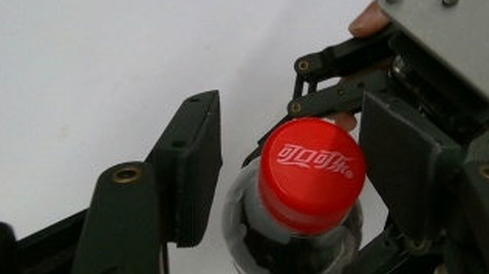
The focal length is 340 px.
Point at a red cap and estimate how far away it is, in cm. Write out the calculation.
Position in the image: (311, 181)
Opposite edges: (278, 219), (339, 129)
Size in the image = sqrt((339 - 278)^2 + (219 - 129)^2) = 109 px
True size: about 3.1 cm
Distance from the camera = focal length * true size / size in the image = 340 * 3.1 / 109 = 9.7 cm
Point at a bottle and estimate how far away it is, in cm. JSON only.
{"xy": [293, 215], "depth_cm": 8.8}
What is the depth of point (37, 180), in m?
0.256
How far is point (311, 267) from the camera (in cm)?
11.4
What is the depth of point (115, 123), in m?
0.288
